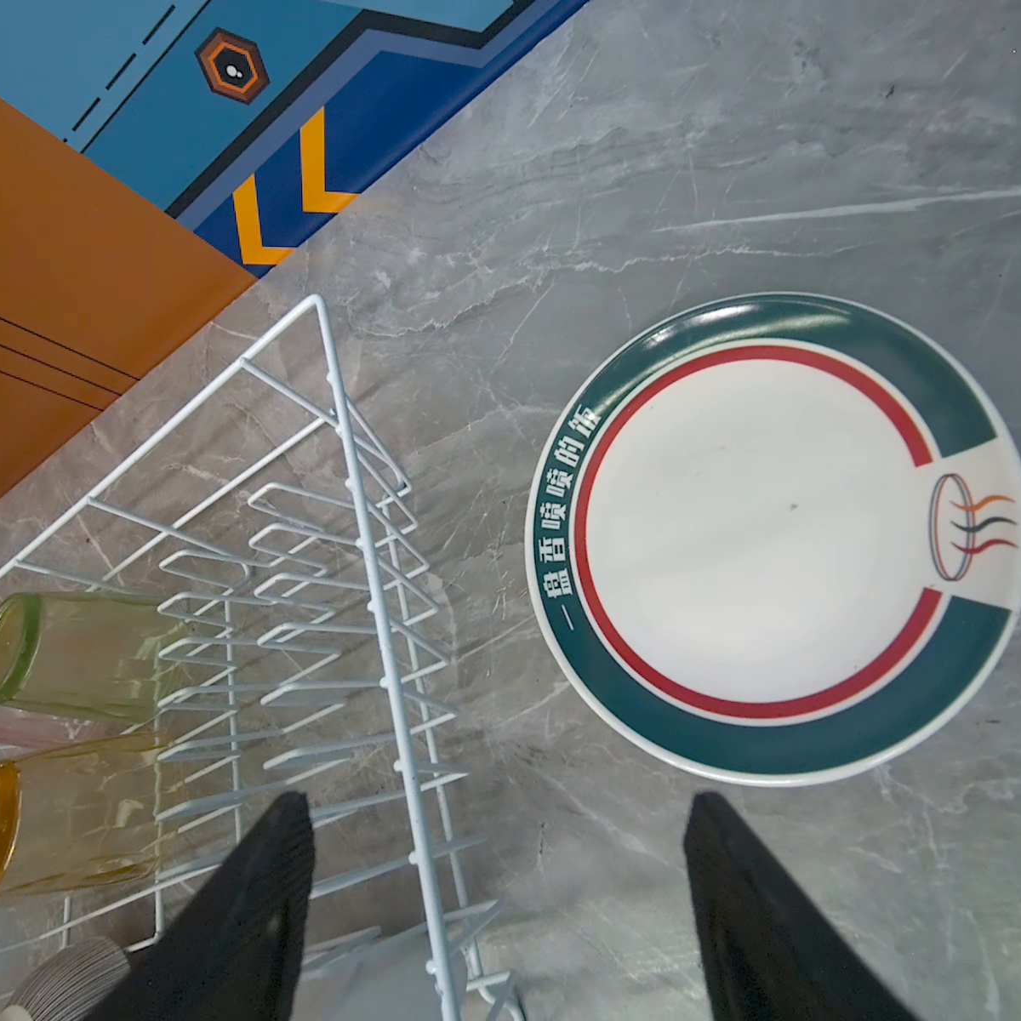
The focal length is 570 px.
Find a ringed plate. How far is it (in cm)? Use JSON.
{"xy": [772, 530], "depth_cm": 23.2}
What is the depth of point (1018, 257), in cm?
23.0
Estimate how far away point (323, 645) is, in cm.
37.3
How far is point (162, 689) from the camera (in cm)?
39.8
